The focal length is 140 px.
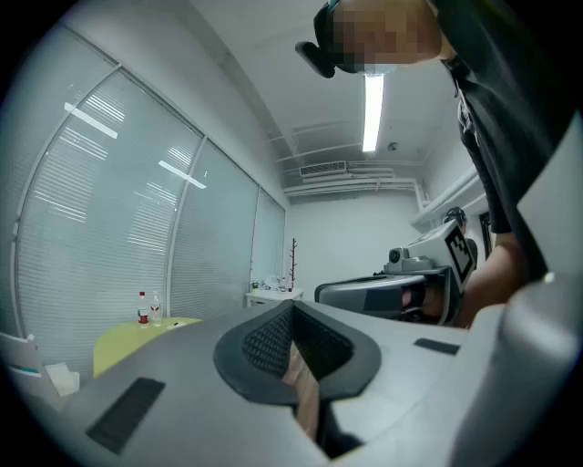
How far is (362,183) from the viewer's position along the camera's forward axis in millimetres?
2570

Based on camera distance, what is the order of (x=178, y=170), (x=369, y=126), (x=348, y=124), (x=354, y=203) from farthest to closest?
(x=354, y=203)
(x=348, y=124)
(x=369, y=126)
(x=178, y=170)

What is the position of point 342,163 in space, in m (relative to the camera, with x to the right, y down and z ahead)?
(0.952, -1.291, 2.336)

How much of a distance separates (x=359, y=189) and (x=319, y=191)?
86.2cm

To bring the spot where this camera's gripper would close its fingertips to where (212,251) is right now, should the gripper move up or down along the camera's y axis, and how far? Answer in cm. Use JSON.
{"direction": "down", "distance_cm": 13.9}

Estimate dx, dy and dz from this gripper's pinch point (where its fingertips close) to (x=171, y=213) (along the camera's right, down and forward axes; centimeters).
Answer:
(-97.7, -20.4, 79.3)

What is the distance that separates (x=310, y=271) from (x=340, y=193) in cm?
189.3

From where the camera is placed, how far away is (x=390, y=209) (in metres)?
2.606

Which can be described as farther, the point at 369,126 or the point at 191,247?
the point at 369,126

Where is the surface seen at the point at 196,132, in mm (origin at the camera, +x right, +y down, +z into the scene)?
(-967, -1017, 1049)

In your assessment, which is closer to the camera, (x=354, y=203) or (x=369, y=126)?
(x=369, y=126)

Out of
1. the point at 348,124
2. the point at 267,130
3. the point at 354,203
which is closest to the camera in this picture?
the point at 348,124

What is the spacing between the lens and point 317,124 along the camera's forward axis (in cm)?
204.4

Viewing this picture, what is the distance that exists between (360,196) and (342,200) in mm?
411

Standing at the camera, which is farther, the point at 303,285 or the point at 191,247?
the point at 303,285

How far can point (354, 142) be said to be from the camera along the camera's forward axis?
7.480 ft

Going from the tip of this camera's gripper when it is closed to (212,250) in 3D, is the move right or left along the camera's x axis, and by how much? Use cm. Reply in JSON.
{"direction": "left", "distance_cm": 81.1}

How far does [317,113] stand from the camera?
183.4 centimetres

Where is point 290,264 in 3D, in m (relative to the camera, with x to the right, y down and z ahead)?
(-0.025, 0.698, 2.896)

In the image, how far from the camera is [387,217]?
101.85 inches

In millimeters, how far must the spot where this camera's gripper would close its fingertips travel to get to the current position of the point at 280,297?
1732

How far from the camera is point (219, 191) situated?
1392 mm

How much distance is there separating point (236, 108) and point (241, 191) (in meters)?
1.320

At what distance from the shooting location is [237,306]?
1520 millimetres

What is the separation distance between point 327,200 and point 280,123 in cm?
188.7

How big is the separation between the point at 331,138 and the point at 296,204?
5.418 ft

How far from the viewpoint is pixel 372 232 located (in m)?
2.617
